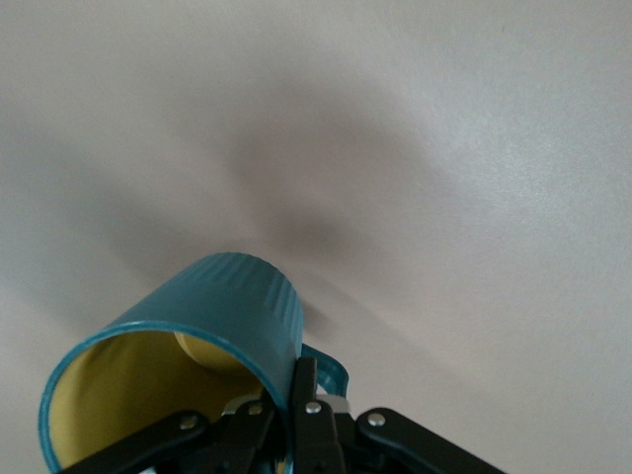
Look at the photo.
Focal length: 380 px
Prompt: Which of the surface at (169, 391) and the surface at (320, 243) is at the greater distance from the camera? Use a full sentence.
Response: Between the surface at (169, 391) and the surface at (320, 243), the one lying at greater depth is the surface at (320, 243).

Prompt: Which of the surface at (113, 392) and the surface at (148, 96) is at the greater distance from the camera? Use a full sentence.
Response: Between the surface at (113, 392) and the surface at (148, 96), the one lying at greater depth is the surface at (148, 96).

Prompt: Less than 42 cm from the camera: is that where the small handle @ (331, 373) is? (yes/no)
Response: yes

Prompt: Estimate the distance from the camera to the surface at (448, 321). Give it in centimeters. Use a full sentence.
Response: From the look of it, the surface at (448, 321) is 23.2 cm from the camera.

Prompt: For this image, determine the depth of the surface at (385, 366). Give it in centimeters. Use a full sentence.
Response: The image puts the surface at (385, 366) at a depth of 24.8 cm.

